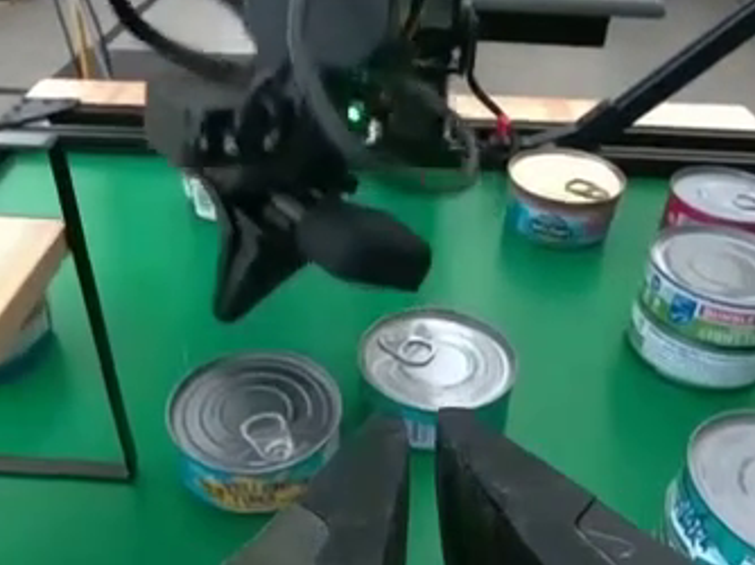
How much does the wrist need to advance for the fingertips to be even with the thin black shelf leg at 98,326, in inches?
Roughly 7.6in ahead of the tips.
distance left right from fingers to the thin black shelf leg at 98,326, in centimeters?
Approximately 11.9cm left.
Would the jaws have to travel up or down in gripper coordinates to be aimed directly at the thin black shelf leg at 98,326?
Move down.
